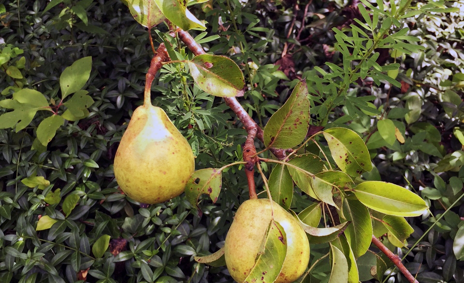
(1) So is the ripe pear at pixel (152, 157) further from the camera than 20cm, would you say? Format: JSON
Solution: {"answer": true}
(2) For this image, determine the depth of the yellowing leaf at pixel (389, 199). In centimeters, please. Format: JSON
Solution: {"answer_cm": 44.1}
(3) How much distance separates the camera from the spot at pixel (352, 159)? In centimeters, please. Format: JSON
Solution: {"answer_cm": 46.5}
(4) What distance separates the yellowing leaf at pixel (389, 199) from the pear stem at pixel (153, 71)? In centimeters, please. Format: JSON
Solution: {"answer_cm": 22.6}
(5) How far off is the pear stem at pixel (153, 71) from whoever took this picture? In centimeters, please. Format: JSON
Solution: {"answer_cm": 44.2}
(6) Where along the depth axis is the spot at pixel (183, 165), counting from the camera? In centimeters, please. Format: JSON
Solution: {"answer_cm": 43.5}
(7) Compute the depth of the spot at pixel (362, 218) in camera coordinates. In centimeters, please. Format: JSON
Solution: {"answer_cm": 45.4}
